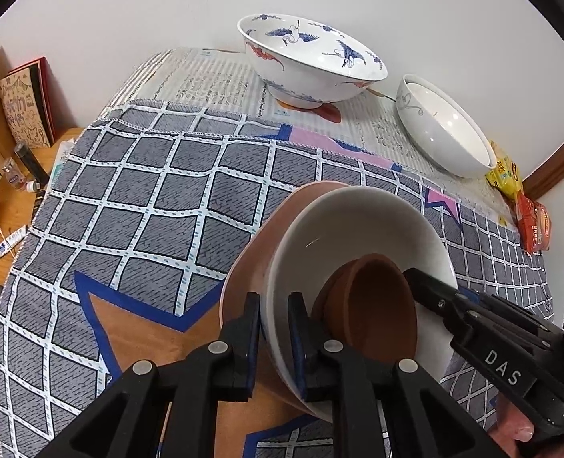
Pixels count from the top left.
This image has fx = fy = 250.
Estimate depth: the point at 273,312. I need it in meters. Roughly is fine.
0.09
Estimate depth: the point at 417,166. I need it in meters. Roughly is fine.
0.29
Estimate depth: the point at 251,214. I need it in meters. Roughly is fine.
0.18
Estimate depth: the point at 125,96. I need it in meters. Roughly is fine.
0.21
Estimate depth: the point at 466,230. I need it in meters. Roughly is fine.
0.26
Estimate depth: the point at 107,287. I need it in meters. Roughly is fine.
0.12
